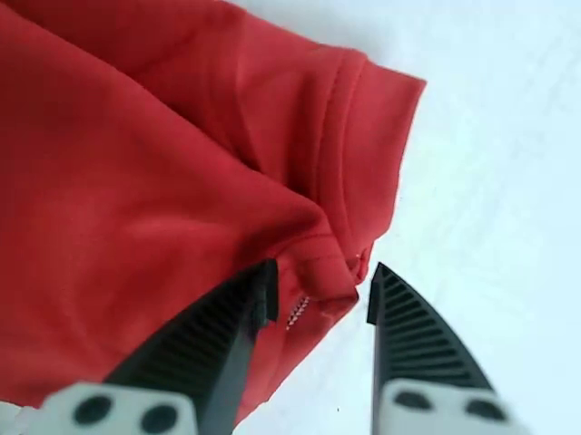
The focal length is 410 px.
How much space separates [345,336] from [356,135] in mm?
86

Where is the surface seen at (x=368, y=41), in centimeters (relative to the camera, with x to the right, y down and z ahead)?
(2.2, -5.6, 13.1)

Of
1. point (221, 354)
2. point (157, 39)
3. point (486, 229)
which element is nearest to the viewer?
point (221, 354)

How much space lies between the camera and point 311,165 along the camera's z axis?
13.2 cm

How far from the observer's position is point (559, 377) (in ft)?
0.587

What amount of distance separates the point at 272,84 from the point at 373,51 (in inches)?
1.38

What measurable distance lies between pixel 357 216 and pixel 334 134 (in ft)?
0.096

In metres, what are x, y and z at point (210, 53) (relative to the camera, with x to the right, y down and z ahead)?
(-0.026, -0.049, 0.122)

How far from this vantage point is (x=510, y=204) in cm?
15.1

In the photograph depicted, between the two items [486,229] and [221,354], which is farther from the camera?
[486,229]

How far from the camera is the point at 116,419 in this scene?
69 mm

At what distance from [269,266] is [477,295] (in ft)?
0.295

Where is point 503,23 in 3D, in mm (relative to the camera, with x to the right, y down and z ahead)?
(64, -62, 130)

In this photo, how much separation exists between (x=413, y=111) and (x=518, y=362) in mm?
121

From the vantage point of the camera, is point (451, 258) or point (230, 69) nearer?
point (230, 69)

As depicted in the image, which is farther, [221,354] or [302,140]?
[302,140]

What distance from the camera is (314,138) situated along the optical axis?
0.421ft

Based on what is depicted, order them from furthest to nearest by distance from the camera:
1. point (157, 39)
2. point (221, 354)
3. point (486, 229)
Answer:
1. point (486, 229)
2. point (157, 39)
3. point (221, 354)

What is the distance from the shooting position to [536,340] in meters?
0.172

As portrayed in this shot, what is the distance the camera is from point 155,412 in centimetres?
7.1

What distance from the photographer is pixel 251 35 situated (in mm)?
122

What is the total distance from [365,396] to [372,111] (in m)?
0.125

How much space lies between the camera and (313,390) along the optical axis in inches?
7.12
